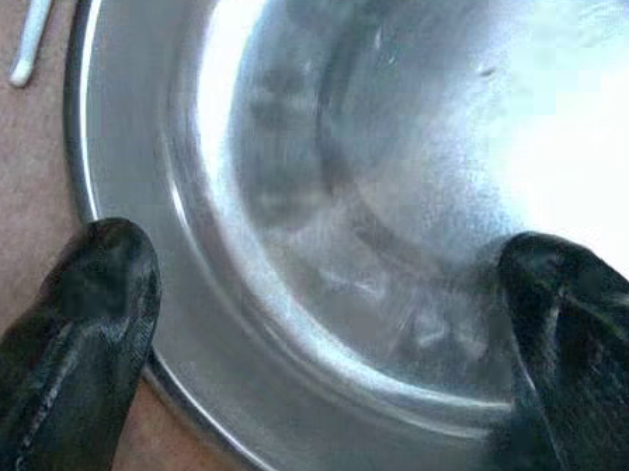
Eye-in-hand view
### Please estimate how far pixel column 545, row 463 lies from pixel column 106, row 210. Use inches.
3.7

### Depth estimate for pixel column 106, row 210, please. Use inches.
4.4

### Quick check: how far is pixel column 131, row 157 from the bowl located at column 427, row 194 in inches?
2.4

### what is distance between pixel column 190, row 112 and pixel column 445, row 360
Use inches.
2.9

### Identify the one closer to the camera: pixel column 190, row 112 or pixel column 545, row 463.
pixel column 545, row 463

